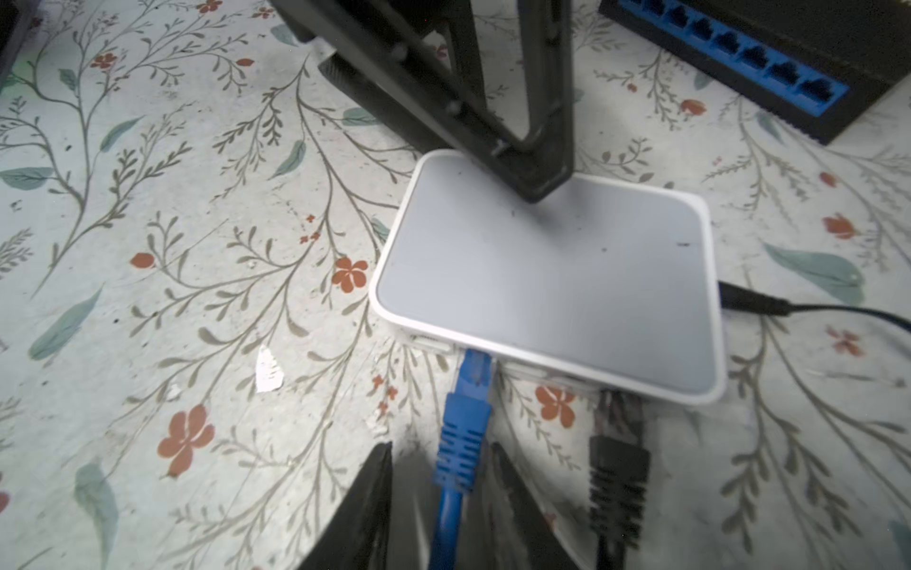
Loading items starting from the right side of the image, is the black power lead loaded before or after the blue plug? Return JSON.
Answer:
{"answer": "before"}
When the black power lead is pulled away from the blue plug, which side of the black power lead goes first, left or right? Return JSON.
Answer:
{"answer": "right"}
